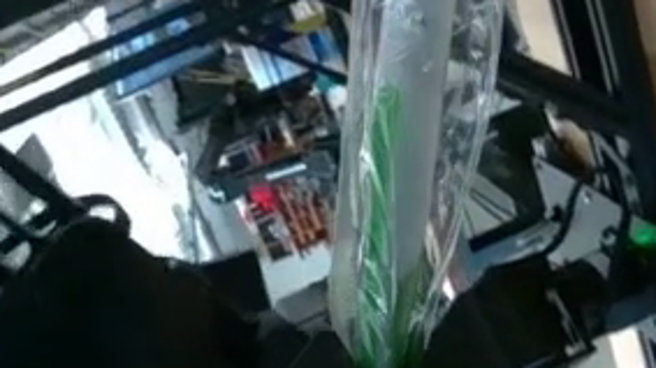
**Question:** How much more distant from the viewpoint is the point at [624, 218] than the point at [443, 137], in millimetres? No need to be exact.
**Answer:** It's 464 mm deeper.

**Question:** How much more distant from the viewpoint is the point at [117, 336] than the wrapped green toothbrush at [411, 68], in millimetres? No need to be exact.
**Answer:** It's 67 mm deeper.

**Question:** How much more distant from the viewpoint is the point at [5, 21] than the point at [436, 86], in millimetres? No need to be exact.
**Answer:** It's 325 mm deeper.

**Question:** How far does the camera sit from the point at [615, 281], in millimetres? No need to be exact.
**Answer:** That's 551 mm.

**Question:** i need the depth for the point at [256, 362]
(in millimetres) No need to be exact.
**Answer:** 177 mm or so.

